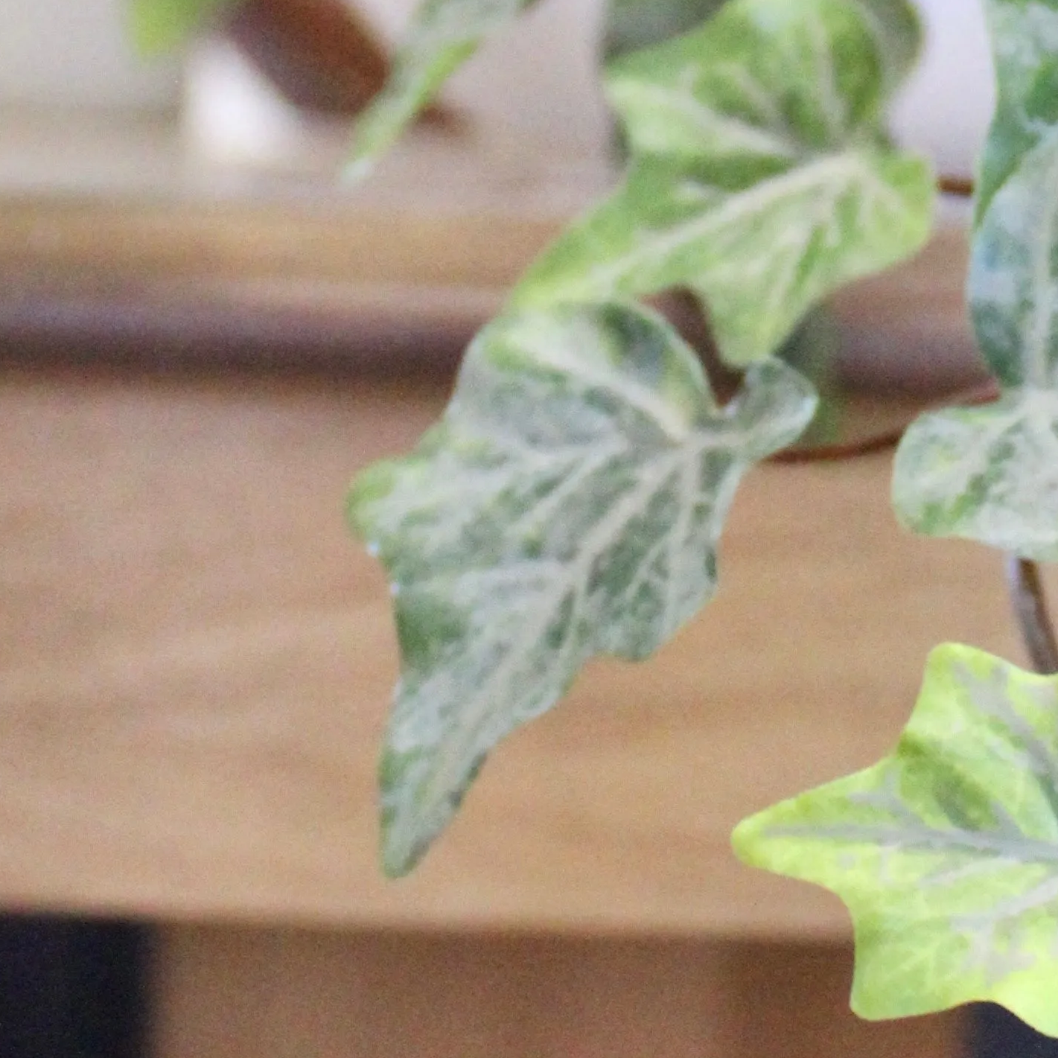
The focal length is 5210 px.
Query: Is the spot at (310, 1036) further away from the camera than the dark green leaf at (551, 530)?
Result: yes
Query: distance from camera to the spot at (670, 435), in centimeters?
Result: 57.1
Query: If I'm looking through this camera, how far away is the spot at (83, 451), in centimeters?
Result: 63.4
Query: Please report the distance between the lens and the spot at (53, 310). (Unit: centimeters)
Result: 63.1
